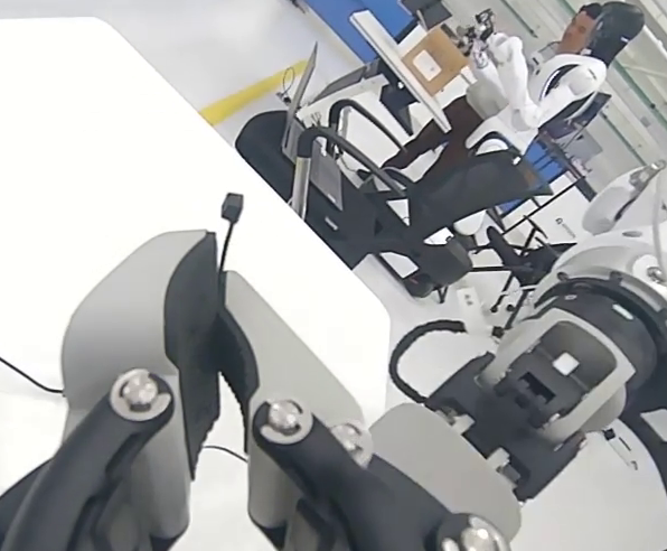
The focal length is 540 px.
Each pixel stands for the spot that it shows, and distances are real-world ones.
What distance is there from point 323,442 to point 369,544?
1.6 centimetres

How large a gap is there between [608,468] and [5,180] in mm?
4267

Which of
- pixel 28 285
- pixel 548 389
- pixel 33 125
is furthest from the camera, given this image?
pixel 33 125

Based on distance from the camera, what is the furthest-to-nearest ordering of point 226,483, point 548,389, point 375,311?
point 375,311 > point 226,483 > point 548,389

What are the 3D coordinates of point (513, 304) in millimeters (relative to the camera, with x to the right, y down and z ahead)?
(1218, 199, 4045)

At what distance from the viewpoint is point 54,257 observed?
36.3 cm

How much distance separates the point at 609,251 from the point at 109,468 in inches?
10.73

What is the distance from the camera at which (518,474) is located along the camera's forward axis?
0.21 metres

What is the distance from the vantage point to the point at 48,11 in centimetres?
187.7

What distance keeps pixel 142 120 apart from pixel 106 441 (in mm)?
597

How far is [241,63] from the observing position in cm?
332.7

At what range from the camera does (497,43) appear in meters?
2.33

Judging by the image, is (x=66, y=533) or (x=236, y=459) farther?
(x=236, y=459)

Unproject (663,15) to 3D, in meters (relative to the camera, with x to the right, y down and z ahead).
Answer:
(3.035, -2.421, 5.486)

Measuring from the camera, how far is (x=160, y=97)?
2.211ft

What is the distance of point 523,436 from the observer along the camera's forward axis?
0.685 feet

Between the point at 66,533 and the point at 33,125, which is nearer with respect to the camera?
the point at 66,533

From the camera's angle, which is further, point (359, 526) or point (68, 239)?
point (68, 239)

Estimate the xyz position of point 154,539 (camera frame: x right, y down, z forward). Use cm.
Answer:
(-3.1, 4.8, 9.1)

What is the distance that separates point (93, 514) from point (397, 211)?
5.429 ft

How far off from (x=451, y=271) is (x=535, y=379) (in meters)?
2.56

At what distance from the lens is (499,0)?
5.75 meters

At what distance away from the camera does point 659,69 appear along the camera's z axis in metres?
5.72
